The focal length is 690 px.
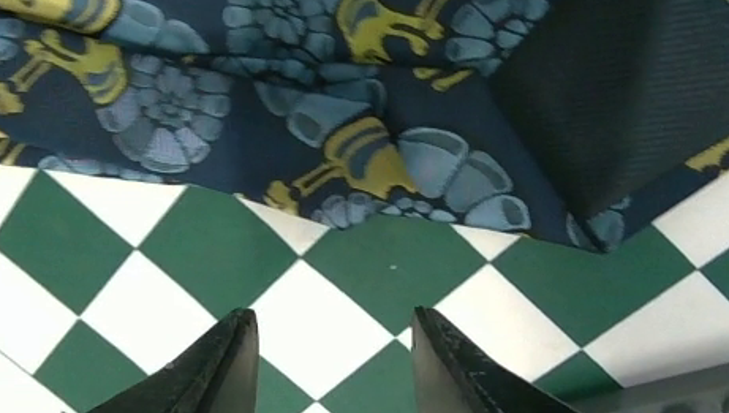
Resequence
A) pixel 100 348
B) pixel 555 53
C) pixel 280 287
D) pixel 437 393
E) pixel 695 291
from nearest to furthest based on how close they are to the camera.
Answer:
pixel 437 393, pixel 555 53, pixel 695 291, pixel 280 287, pixel 100 348

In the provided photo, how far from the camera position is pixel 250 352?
13.4 centimetres

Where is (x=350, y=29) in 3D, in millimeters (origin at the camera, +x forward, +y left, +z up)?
(161, 4, 41)

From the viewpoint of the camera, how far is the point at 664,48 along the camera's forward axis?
15.1 cm

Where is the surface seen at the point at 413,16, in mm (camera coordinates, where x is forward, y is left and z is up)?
(156, -11, 42)

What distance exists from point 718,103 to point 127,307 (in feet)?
0.57

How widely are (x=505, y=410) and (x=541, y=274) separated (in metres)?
0.10

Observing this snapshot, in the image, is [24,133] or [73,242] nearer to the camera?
[24,133]

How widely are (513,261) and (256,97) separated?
8.0 centimetres

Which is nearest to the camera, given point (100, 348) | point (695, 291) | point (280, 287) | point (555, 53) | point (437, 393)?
point (437, 393)

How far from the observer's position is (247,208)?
19.2 centimetres

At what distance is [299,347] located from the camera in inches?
8.17

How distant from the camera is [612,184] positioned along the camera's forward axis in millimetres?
162

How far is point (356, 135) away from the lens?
0.16 metres

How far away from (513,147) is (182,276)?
0.10 meters

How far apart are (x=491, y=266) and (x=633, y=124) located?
0.170 feet

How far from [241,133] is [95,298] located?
0.285 ft

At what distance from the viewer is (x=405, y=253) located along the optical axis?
18.9 cm

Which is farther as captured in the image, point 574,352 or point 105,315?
point 105,315

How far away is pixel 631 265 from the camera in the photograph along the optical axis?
0.587 feet

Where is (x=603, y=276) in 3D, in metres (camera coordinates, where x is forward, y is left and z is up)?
(0.181, -0.063, -0.018)

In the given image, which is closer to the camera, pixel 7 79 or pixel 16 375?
pixel 7 79

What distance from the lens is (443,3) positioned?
0.504 ft
